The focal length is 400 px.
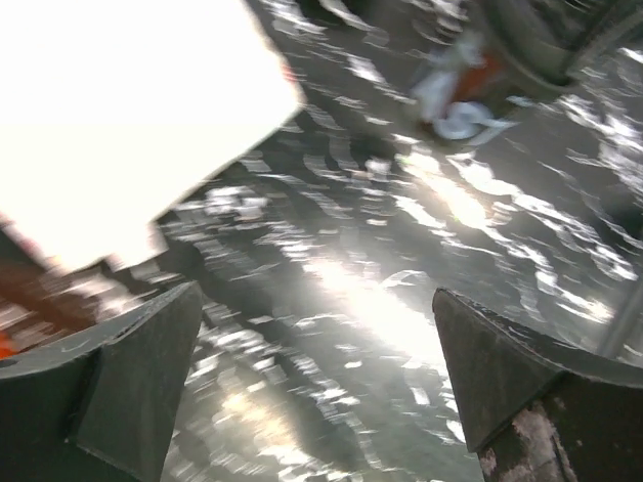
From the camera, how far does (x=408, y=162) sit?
0.399m

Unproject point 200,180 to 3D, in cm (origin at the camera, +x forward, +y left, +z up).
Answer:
(36.4, 11.0, 5.5)

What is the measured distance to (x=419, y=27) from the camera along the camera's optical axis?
41.7 cm

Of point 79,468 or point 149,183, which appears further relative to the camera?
point 149,183

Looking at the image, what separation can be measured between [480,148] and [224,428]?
1.203ft

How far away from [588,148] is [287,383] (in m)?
0.407

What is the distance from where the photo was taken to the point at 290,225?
373mm

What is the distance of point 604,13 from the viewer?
0.191 m

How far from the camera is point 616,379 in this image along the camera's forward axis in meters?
0.066

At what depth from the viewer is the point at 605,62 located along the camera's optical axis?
1.480ft

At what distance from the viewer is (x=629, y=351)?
16.42 inches

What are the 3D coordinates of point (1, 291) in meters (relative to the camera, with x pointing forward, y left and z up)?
(0.328, 0.264, -0.041)

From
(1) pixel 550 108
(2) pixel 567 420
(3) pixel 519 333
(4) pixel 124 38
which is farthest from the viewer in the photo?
(1) pixel 550 108

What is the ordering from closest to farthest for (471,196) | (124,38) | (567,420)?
1. (567,420)
2. (124,38)
3. (471,196)

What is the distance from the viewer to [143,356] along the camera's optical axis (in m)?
0.100

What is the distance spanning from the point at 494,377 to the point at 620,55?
53.0cm

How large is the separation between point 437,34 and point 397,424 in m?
0.397

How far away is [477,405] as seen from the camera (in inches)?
4.27

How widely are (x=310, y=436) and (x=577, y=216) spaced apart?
0.357 metres

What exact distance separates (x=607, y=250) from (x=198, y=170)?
43.1 cm

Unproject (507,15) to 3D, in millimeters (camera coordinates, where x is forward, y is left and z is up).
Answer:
(216, -102, 123)

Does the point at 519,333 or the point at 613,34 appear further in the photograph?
the point at 613,34
